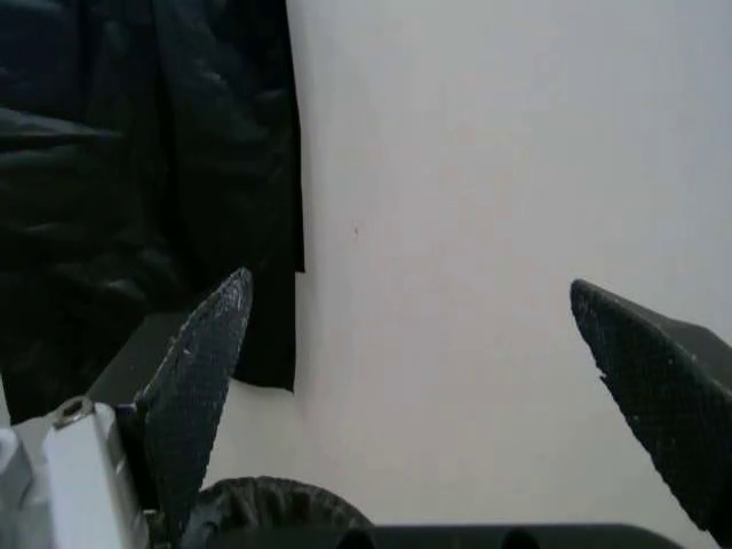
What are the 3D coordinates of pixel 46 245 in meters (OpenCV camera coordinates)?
(-0.334, -0.025, 0.393)

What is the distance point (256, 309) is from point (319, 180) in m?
0.134

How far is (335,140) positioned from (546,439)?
369 millimetres

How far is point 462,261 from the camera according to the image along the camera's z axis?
1.385 feet

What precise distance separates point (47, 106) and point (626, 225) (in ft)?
1.995

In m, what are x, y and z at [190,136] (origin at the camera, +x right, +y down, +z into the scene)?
(-0.182, -0.113, 0.397)

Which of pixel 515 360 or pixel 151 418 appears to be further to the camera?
pixel 515 360

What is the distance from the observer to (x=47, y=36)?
0.360 m

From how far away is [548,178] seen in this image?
39.6 cm

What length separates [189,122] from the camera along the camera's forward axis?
39.3 cm

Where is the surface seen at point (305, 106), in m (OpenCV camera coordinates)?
(-0.060, -0.141, 0.411)

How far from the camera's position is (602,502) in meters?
0.461

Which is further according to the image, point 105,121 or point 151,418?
point 105,121

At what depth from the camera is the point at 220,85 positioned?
0.383m

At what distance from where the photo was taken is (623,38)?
1.188 ft

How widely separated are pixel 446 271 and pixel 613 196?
0.185 meters

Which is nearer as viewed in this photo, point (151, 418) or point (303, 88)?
point (151, 418)

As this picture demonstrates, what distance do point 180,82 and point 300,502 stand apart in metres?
0.338

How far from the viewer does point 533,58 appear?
0.374 metres

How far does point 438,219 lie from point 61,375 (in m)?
0.445

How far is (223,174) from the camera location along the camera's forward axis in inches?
15.87
